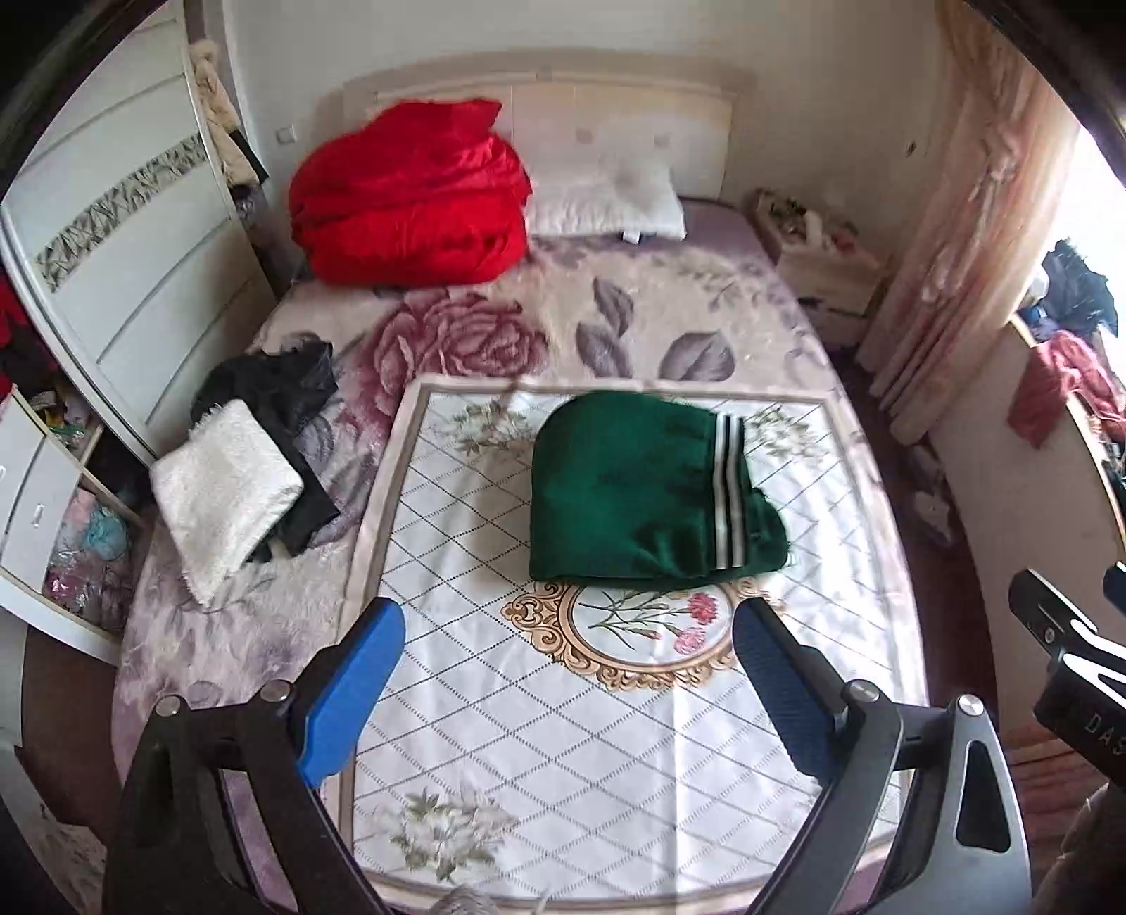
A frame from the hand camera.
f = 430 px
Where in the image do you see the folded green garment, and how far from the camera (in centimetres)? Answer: 634,493, 58cm
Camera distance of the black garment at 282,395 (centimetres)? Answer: about 66cm
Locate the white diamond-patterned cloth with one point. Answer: 564,704
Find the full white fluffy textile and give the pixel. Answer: 226,493
